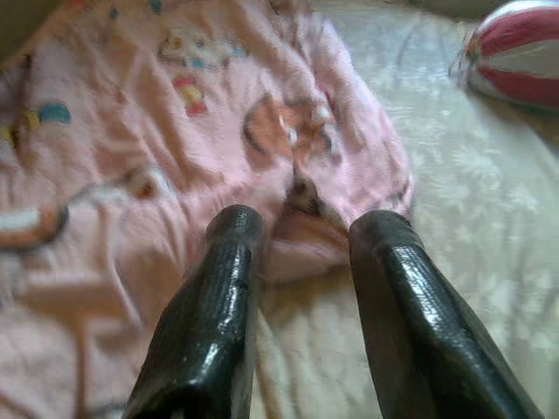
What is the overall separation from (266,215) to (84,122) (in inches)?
14.31

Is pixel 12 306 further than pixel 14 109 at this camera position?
No

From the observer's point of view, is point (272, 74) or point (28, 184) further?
point (272, 74)

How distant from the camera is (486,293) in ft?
1.44

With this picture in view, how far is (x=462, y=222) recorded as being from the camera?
52.3 cm

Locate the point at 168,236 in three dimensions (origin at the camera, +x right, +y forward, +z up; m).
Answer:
(-0.113, 0.354, -0.027)

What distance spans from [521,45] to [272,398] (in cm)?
79.0

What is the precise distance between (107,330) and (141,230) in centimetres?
9.6

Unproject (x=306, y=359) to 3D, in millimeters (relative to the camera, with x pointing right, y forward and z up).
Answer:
(26, 354, -151)

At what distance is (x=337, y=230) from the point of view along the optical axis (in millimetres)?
419

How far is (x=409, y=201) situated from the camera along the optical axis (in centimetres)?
47.7

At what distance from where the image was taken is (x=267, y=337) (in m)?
0.36

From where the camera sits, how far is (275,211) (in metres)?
0.37

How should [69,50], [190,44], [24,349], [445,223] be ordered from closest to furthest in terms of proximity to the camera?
[24,349], [445,223], [69,50], [190,44]

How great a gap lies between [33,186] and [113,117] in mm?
168

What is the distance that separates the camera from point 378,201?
0.48 m

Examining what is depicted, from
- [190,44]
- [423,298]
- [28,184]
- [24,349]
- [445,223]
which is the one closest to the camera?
[423,298]

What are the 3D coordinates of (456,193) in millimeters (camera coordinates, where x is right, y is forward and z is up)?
(284, 566, 26)

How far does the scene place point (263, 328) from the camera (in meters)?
0.37

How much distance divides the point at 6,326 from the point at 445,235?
51.0 centimetres

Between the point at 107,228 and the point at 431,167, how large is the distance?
51.1 cm

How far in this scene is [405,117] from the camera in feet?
2.31

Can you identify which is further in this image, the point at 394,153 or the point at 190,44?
the point at 190,44
